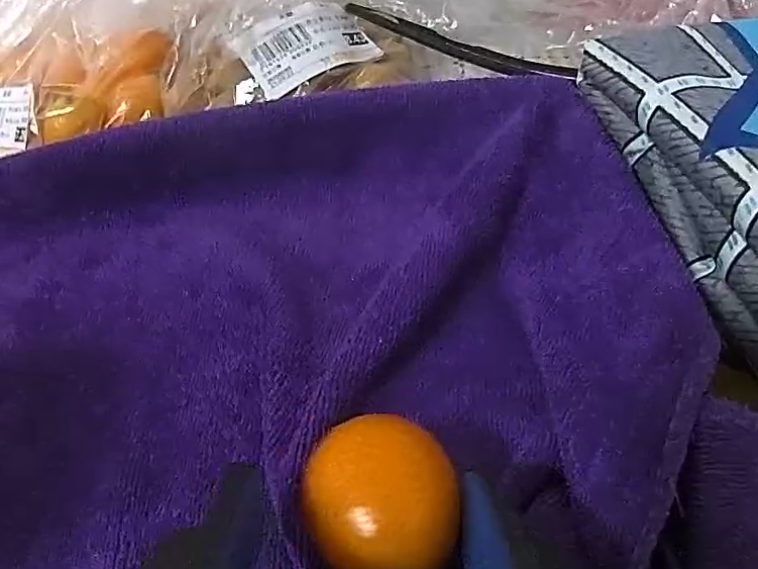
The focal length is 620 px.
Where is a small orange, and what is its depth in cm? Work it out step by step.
Location: (380, 495)
Endpoints: (313, 539), (452, 466)
Apparent size = sqrt((452 - 313)**2 + (539 - 466)**2) = 157 px
Actual size ~ 2.9 cm
Depth = focal length * actual size / apparent size = 620 * 2.9 / 157 = 11.5 cm
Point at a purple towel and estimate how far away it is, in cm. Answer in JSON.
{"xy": [37, 350], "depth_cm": 18.5}
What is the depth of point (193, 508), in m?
0.14
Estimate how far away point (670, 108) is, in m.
0.14
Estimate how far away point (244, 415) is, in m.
0.16
